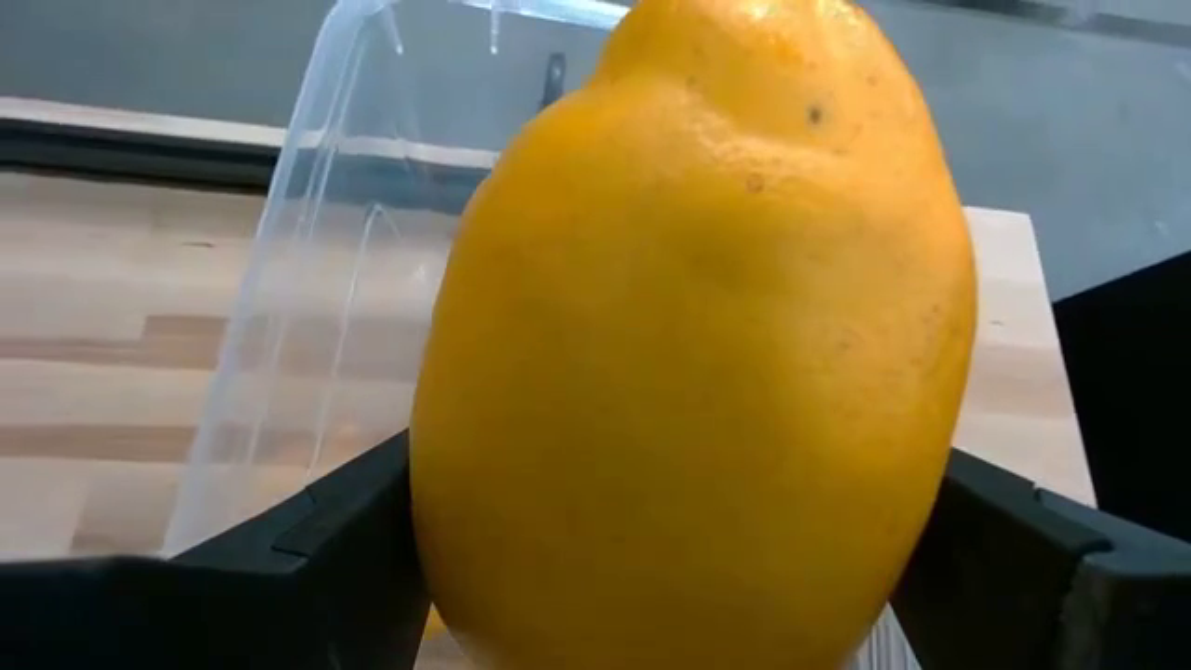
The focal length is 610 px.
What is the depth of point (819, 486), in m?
0.064
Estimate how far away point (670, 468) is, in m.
0.065
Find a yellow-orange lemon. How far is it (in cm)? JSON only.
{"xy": [698, 354], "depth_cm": 6.4}
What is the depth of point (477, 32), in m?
0.204
